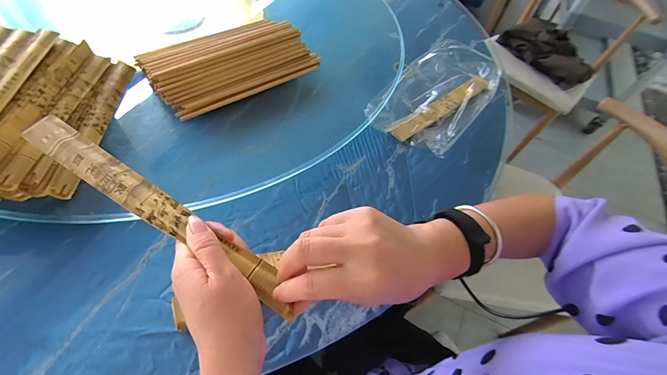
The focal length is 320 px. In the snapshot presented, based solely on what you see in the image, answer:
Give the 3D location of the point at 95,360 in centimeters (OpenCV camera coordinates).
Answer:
(-25.1, 18.3, 33.5)

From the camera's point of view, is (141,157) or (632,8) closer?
(141,157)

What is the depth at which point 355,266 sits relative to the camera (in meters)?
0.212

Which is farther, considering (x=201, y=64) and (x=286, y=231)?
(x=201, y=64)

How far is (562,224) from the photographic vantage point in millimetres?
340

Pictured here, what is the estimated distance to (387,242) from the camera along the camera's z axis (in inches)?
8.84

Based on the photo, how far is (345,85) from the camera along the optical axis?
62.8cm

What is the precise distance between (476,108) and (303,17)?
16.19 inches

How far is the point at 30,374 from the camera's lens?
0.323 meters

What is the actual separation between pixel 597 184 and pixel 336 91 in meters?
1.450

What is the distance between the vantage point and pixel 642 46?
1.702 meters

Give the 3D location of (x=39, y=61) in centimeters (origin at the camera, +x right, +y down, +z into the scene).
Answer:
(-42.0, -18.0, 45.3)

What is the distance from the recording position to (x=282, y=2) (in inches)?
27.34

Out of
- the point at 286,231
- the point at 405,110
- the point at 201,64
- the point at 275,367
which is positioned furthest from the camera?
the point at 405,110

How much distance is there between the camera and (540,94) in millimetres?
1238

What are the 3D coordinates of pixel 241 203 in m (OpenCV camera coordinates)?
(-0.132, 0.023, 0.455)

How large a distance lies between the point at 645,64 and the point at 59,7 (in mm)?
3032

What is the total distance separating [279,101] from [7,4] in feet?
5.021

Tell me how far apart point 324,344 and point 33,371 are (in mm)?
300

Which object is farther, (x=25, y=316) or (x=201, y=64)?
(x=201, y=64)

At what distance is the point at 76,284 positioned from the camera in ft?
1.245

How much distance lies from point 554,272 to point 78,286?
540 mm

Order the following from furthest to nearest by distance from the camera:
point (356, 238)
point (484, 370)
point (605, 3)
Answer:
point (605, 3) → point (484, 370) → point (356, 238)
